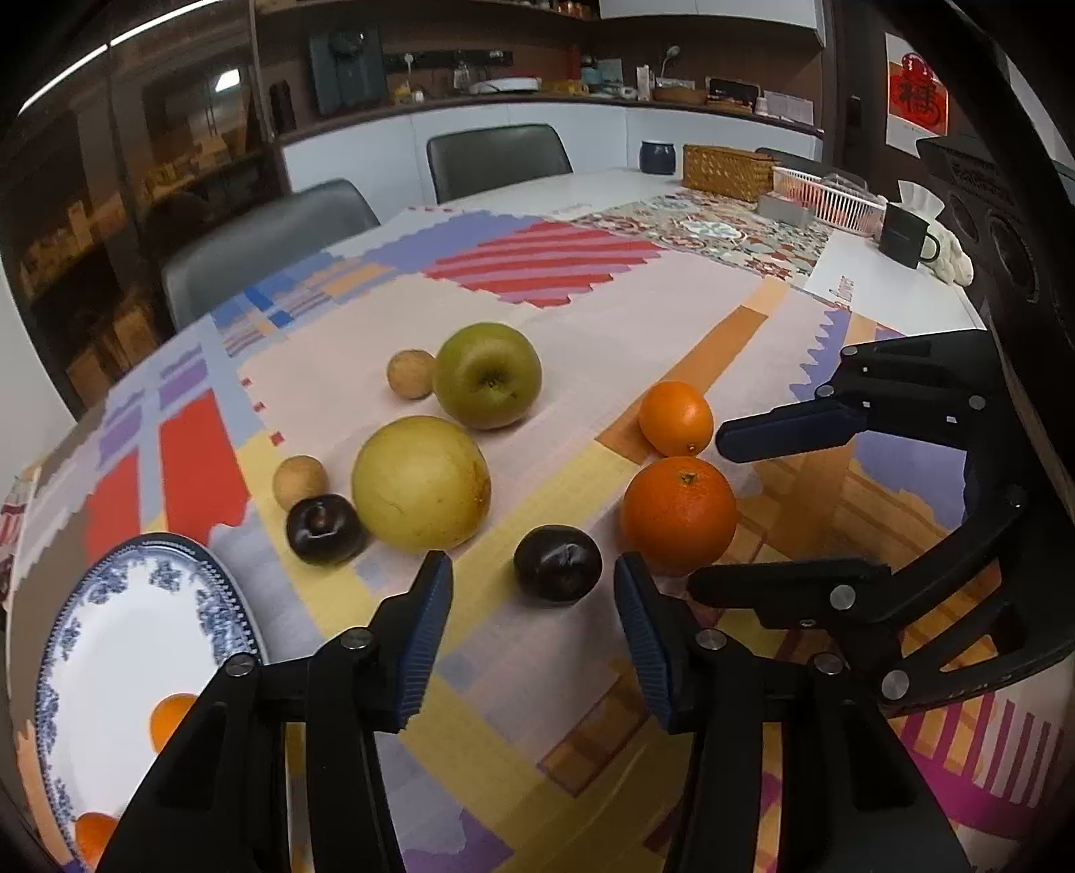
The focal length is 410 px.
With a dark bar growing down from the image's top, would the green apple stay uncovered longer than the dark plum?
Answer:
no
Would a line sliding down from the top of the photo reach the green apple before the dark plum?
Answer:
yes
